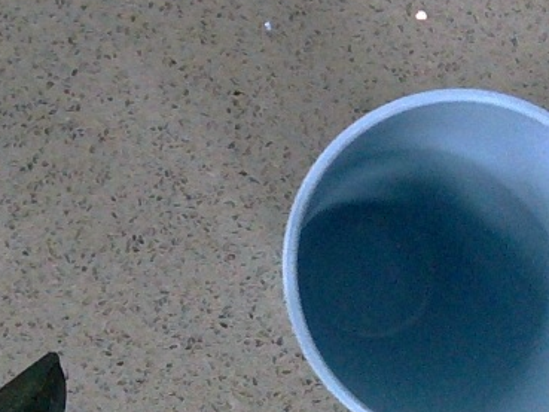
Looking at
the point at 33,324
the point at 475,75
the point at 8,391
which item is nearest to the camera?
the point at 8,391

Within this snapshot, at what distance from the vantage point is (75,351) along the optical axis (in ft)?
0.71

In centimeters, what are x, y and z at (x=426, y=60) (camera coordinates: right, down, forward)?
(6.1, -5.8, 24.6)

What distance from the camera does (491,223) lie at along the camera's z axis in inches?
7.22

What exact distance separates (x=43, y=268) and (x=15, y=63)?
8.2 centimetres

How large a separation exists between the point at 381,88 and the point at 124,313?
13.4 centimetres

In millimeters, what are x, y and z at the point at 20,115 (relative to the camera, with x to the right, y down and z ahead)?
(-99, -35, 229)

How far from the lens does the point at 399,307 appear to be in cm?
22.5

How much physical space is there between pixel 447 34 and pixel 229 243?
4.83 inches

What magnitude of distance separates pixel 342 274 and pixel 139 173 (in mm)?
87

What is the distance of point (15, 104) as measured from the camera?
0.23 meters

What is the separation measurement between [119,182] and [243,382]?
9.0 cm

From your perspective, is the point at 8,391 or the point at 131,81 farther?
the point at 131,81

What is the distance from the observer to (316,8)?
24.7 centimetres

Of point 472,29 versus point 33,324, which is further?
point 472,29

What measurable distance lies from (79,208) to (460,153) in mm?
140

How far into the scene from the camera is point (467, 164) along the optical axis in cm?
16.7

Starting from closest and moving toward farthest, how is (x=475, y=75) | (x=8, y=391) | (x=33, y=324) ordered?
(x=8, y=391) < (x=33, y=324) < (x=475, y=75)

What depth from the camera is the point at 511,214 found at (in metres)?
0.17

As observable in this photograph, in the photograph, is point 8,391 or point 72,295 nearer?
point 8,391

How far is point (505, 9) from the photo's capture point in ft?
0.83

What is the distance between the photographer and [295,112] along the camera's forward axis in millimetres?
238

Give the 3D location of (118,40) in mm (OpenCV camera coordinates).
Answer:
(-62, -65, 238)
